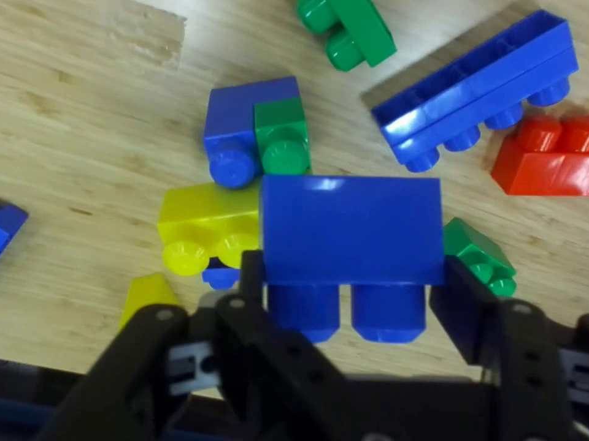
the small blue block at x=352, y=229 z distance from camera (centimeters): 15.3
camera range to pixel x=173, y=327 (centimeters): 10.7
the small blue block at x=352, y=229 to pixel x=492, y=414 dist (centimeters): 7.6
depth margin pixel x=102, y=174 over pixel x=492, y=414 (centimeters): 27.3
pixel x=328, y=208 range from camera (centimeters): 15.2
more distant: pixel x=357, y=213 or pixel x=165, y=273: pixel x=165, y=273
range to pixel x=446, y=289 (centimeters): 15.6
